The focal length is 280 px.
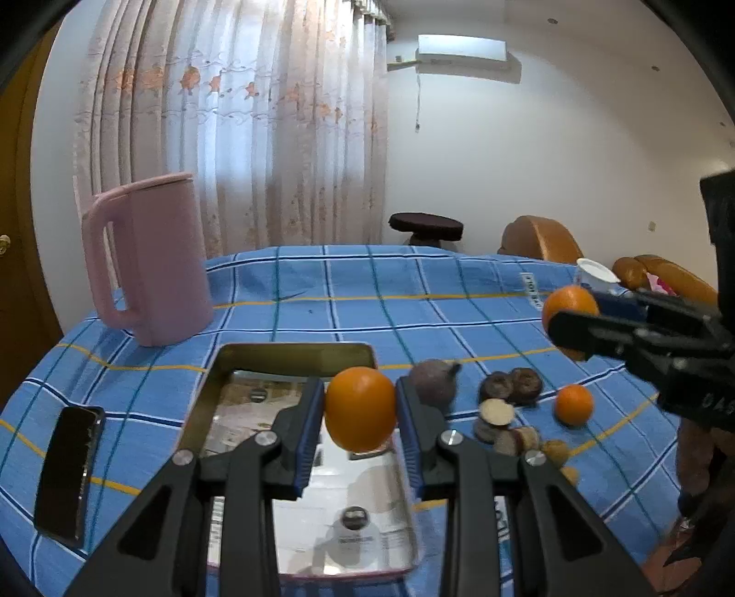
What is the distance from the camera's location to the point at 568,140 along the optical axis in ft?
5.41

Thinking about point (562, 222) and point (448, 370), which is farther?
point (562, 222)

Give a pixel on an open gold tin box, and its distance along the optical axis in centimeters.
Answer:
(294, 353), 26.0 centimeters

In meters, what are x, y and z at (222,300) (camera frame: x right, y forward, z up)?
(-0.219, 0.412, 0.022)

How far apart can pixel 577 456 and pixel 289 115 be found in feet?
5.18

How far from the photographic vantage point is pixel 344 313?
39.8 cm

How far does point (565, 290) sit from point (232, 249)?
128.9cm

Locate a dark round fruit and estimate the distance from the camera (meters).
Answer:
(434, 381), 0.227 meters

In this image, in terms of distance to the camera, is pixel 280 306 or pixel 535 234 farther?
pixel 535 234

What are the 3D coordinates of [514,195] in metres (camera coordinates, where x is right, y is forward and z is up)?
(1.417, 2.116, 1.079)

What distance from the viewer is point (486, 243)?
2.41m

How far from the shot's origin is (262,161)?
3.696 feet

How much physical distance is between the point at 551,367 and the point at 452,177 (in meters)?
2.44

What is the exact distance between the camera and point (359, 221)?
84.36 inches

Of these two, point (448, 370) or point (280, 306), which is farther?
point (280, 306)

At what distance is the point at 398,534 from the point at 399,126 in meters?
2.78

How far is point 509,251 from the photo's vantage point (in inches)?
71.27

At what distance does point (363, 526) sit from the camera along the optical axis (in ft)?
0.49

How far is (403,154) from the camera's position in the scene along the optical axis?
2287mm

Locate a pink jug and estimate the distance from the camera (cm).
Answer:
(152, 261), 26.5 cm

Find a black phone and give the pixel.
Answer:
(69,468)
